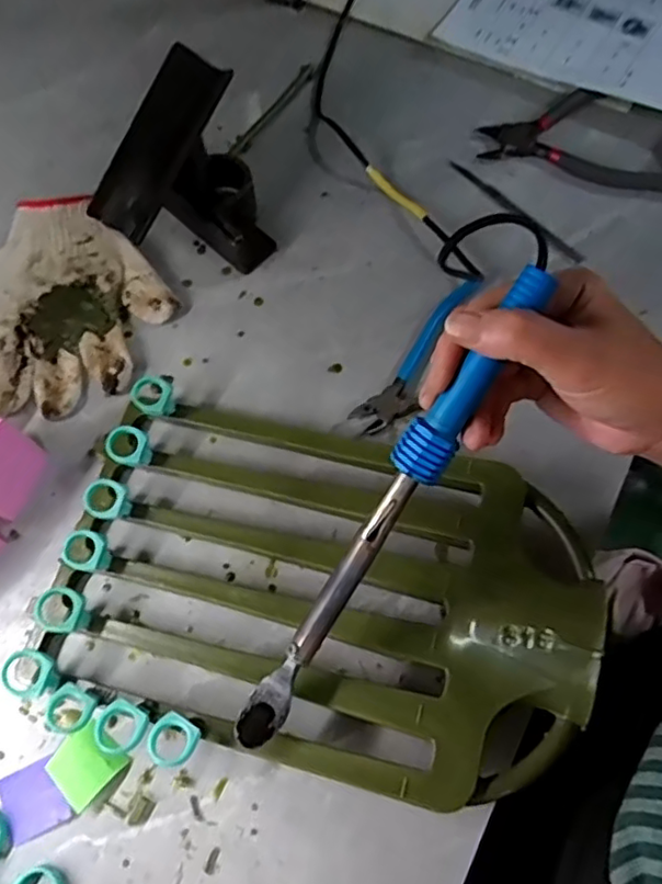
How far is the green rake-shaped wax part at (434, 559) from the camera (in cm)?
40.4
